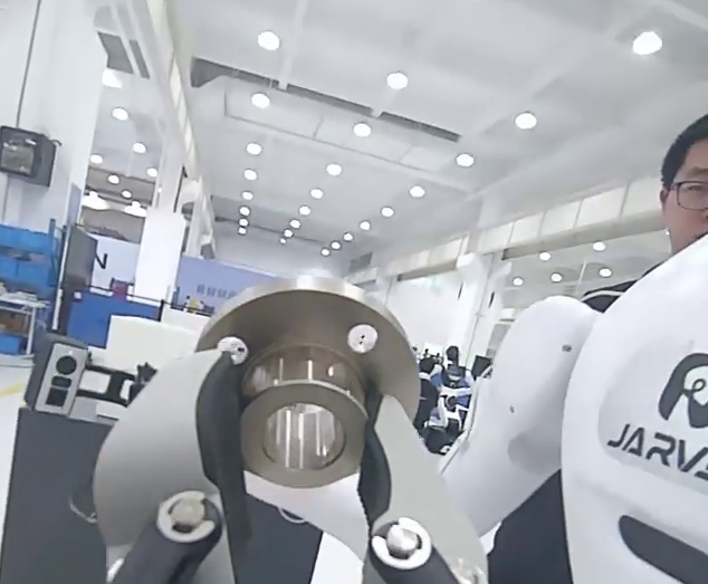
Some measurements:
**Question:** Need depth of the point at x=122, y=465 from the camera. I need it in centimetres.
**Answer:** Roughly 8.8 cm

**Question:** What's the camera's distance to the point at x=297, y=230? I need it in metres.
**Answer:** Roughly 7.308 m

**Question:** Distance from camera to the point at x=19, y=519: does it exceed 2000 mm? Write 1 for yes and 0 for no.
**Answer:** 0

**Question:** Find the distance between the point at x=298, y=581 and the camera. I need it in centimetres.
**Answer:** Roughly 120.0 cm

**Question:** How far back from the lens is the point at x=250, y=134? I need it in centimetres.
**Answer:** Roughly 717.3 cm

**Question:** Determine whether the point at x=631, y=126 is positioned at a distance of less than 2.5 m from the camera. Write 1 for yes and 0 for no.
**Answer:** 0

